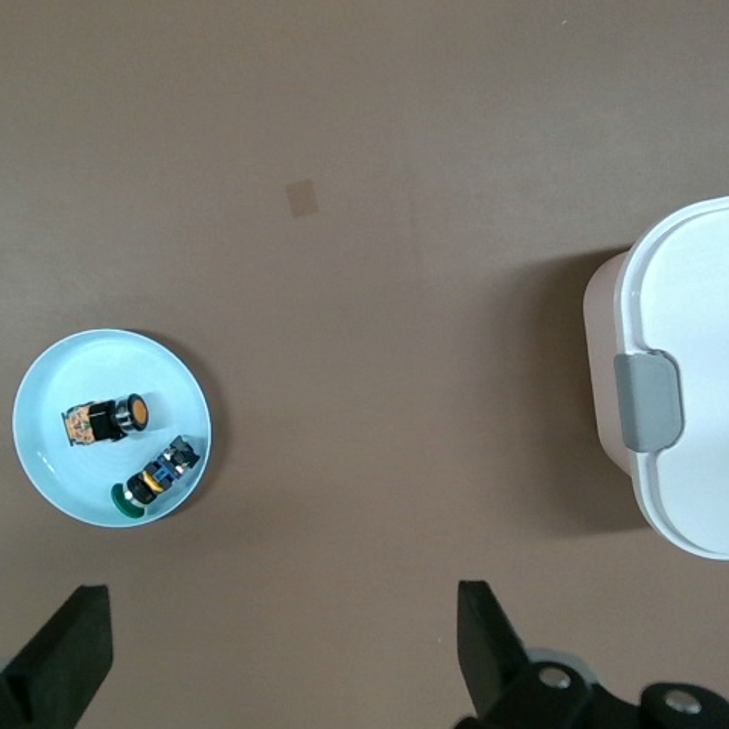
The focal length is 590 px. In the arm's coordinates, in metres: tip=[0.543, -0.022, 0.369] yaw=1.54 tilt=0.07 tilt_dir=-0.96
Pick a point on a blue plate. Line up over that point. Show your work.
Blue plate: at (99, 363)
Spot straight below the gripper: (338, 384)
Error right in the image ≈ -0.222 m
Error up in the image ≈ 0.022 m
Image right, in the arm's axes = (cos(yaw), sin(yaw)) = (cos(1.54), sin(1.54)) = (0.031, 1.000)
Image up, in the arm's axes = (-sin(yaw), cos(yaw)) = (-1.000, 0.031)
Move = error right × image right + error up × image up = -0.222 × (0.031, 1.000) + 0.022 × (-1.000, 0.031) = (-0.029, -0.221) m
Goal = tip + move = (0.543, -0.022) + (-0.029, -0.221) = (0.514, -0.243) m
Distance to move = √((-0.029)² + (-0.221)²) = 0.223 m
Lined up already (within 0.02 m)? 0.223 ≥ 0.02, so no
